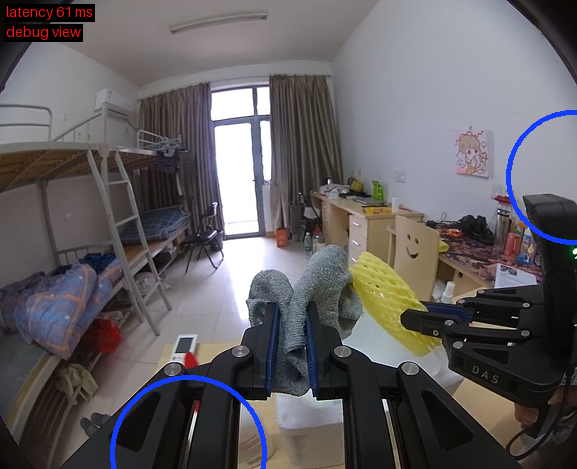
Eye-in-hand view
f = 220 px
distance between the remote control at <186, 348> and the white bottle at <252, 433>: 0.28 m.
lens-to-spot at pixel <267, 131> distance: 3.21 m.
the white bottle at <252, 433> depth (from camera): 0.15 m.
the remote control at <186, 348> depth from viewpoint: 0.38 m.
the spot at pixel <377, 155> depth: 2.22 m.
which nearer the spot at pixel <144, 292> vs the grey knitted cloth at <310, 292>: The grey knitted cloth at <310, 292>.
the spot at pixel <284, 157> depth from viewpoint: 3.20 m.
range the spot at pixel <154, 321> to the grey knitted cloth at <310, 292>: 1.95 m.
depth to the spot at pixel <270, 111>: 2.97 m.
